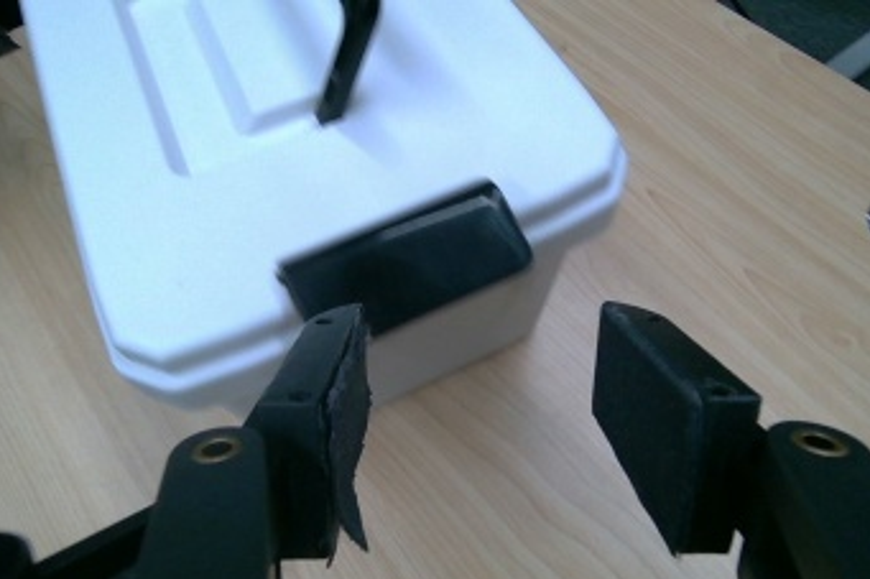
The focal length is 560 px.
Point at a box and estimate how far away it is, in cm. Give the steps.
Location: (223, 187)
Endpoints: (70, 202), (616, 202)
Span in the image = 616 - 70 = 546 px
Physical span ~ 18.1 cm
Distance = focal length * physical span / span in the image = 560 * 18.1 / 546 = 18.6 cm
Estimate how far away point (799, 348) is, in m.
0.299
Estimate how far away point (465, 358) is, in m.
0.284
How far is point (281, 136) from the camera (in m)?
0.191
